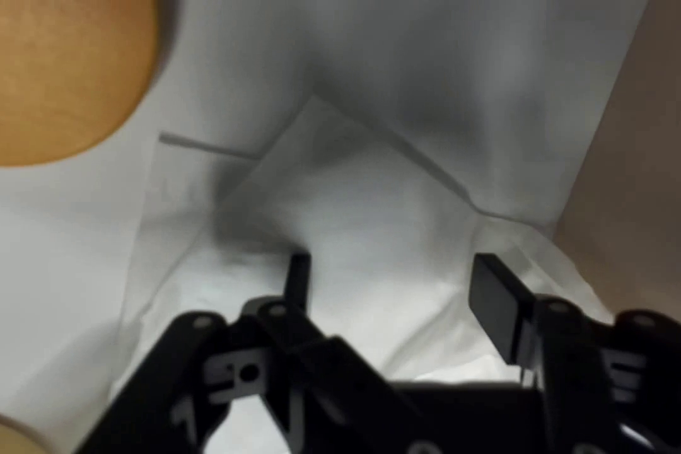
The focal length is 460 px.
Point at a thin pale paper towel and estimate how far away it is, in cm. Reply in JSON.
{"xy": [337, 199], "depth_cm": 15.2}
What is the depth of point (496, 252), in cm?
18.0
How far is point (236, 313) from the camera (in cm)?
16.8
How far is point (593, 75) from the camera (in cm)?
15.0
